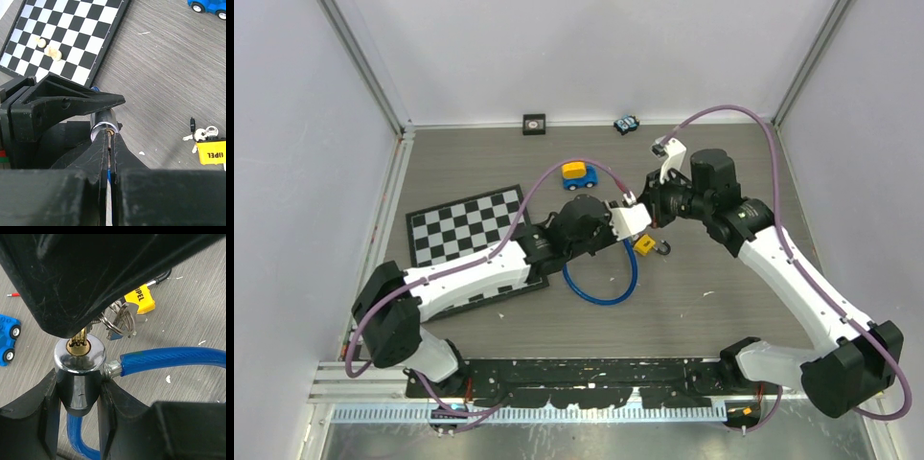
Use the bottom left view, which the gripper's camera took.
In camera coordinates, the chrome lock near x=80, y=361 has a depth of 9.4cm.
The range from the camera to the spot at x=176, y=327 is 29.8cm.
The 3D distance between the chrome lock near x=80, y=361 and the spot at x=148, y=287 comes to 24.2cm.
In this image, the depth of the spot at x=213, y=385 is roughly 27.9cm.
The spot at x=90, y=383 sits 10.1cm from the camera.
